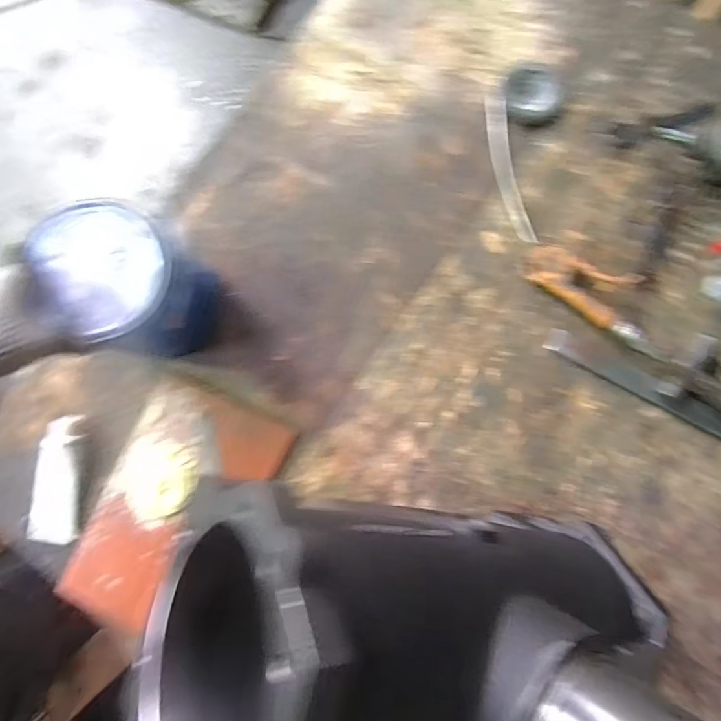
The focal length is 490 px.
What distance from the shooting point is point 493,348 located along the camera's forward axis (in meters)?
0.618

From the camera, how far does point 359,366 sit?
62.7 cm

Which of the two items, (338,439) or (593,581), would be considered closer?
(593,581)

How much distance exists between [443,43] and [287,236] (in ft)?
1.123

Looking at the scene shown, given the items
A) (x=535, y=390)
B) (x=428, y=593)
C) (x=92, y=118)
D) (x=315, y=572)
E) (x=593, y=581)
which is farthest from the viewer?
(x=92, y=118)

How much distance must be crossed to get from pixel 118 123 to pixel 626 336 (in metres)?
1.219

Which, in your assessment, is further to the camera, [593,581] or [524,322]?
[524,322]

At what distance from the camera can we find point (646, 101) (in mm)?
620

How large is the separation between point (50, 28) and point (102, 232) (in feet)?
3.664

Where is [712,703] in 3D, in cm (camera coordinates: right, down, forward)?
(38.7, 37.6, 55.1)

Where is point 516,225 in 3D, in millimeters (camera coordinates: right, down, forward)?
(202, -174, 621)

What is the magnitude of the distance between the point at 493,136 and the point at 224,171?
36.3cm

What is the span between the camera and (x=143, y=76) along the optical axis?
1.192 metres

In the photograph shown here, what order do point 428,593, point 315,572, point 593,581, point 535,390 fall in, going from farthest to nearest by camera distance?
point 535,390
point 593,581
point 428,593
point 315,572

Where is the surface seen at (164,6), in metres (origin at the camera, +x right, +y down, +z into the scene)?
(-0.496, -0.898, 1.206)

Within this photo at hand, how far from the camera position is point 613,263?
0.613m

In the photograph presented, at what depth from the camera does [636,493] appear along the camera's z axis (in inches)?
23.18

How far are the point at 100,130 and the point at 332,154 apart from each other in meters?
0.857

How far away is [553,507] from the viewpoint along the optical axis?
597mm

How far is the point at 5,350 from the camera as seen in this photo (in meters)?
0.410

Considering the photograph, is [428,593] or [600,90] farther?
[600,90]

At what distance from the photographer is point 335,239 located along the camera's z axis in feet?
2.101

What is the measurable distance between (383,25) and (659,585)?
2.619 ft
